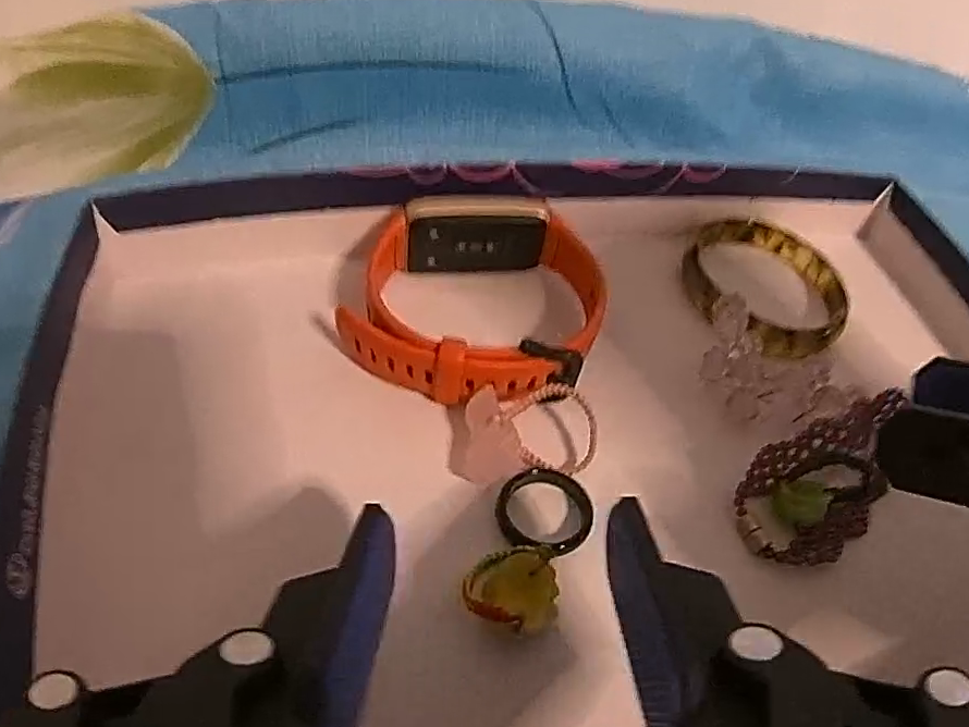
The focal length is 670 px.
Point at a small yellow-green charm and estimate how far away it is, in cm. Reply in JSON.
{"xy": [514, 587], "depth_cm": 12.8}
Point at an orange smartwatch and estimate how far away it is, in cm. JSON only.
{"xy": [436, 233], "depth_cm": 18.8}
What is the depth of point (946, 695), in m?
0.06
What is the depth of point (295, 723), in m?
0.07
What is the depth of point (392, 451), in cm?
15.7
